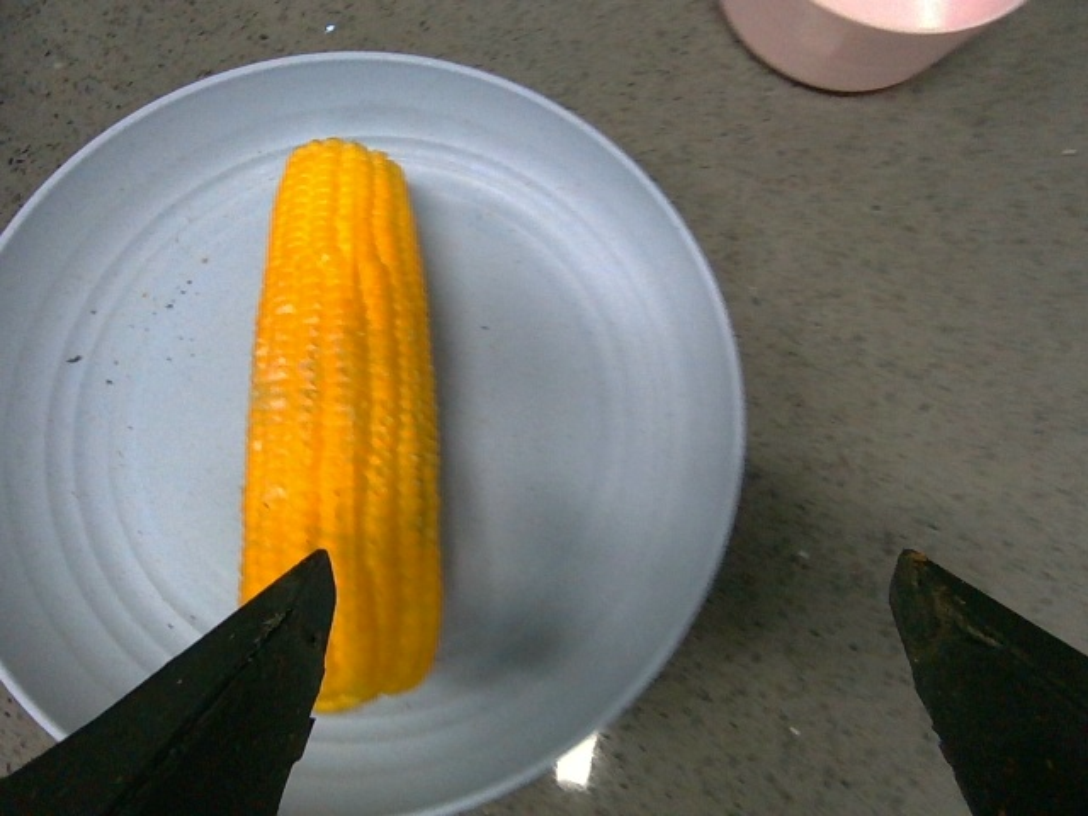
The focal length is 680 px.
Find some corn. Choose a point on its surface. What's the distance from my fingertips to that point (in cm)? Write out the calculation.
Where the fingertips would meet: pixel (598, 568), depth ≈ 10.0 cm
Corn: pixel (342, 449), depth ≈ 16.0 cm
Forward = object depth - fingertip depth = 16.0 - 10.0 = 6.0 cm
Right of the fingertips ≈ -5.6 cm
Down from the fingertips ≈ -1.5 cm
Total distance = √(forward² + right² + down²) = √(6.0² + (-5.6)² + (-1.5)²) = 8.3 cm
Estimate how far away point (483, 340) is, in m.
0.22
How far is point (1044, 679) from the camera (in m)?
0.07
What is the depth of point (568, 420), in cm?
21.3
